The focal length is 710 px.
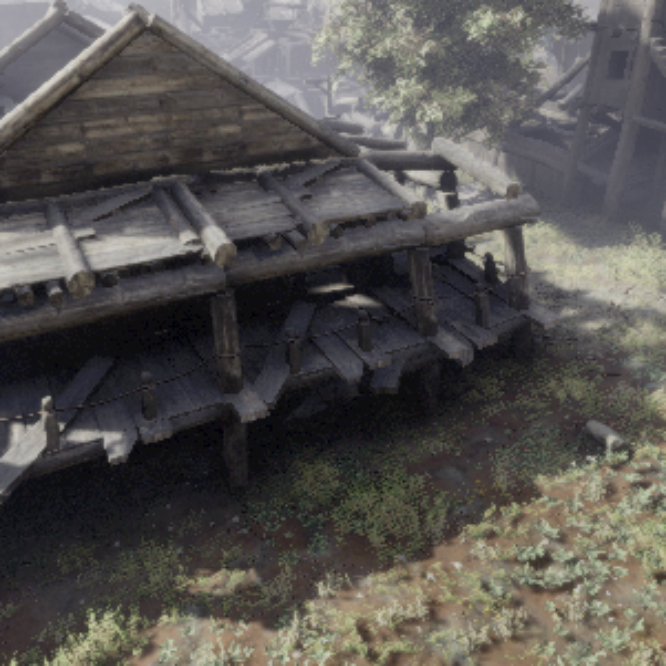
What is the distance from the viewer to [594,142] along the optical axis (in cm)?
2786

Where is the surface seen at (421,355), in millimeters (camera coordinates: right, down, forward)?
(1684, 320, 14247)

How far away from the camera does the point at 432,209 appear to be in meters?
26.3

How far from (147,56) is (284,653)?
9478mm

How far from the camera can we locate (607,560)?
35.6 feet

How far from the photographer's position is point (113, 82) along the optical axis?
11.7 meters

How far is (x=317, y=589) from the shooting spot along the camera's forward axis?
35.4 ft

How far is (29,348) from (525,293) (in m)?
9.89

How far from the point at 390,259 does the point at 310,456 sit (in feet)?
15.6

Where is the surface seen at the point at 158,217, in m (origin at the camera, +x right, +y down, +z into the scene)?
(-3.07, -2.04, 12.03)

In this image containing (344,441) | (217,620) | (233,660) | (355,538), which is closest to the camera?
(233,660)

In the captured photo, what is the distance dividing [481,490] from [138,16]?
984cm

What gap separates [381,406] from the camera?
594 inches

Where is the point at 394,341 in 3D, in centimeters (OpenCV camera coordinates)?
(117, 7, 1418)

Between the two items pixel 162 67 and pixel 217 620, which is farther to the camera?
pixel 162 67

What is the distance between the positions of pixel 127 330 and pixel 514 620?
312 inches

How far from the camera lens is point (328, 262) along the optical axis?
12.6 m

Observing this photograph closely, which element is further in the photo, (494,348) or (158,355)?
(494,348)

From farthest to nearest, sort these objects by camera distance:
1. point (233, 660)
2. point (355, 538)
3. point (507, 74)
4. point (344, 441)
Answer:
point (507, 74)
point (344, 441)
point (355, 538)
point (233, 660)

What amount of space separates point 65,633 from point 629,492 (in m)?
8.58

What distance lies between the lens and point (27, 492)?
13.3m

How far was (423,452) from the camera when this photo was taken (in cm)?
1372

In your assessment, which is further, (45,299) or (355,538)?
(355,538)
